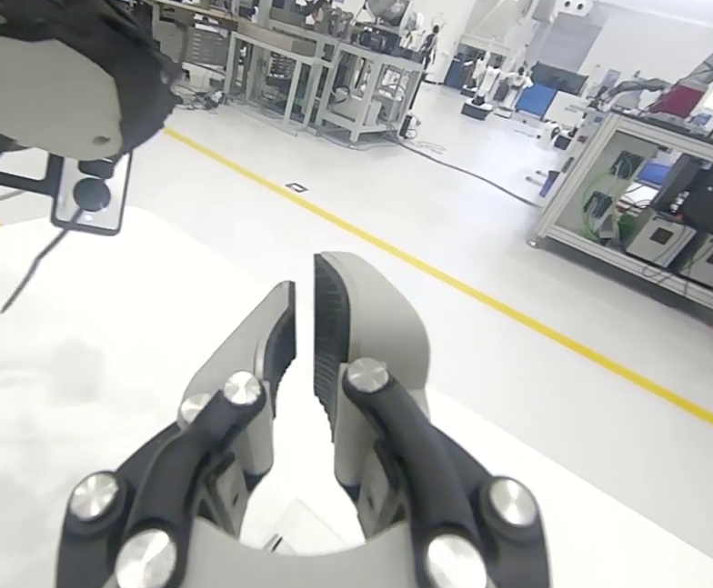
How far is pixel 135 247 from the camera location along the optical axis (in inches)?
18.29

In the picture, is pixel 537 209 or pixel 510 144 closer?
pixel 537 209

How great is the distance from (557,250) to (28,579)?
334.2 centimetres

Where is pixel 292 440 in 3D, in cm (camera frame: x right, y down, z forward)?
(-5.5, 11.9, 33.1)

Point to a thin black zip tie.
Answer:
[34, 269]

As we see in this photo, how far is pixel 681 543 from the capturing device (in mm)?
391

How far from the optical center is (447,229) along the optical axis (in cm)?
282.0

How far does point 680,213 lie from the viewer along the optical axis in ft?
9.67

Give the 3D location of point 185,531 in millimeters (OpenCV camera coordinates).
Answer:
(-26, 35, 59)

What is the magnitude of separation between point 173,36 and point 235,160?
1786 mm

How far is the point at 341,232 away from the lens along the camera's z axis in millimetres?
2315

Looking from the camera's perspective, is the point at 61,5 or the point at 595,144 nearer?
the point at 61,5

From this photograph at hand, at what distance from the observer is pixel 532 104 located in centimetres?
598.5

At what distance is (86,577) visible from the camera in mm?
55

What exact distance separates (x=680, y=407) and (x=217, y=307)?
7.186 ft

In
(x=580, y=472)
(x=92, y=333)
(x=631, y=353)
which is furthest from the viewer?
(x=631, y=353)

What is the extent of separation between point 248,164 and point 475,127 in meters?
4.14

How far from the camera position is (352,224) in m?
2.43
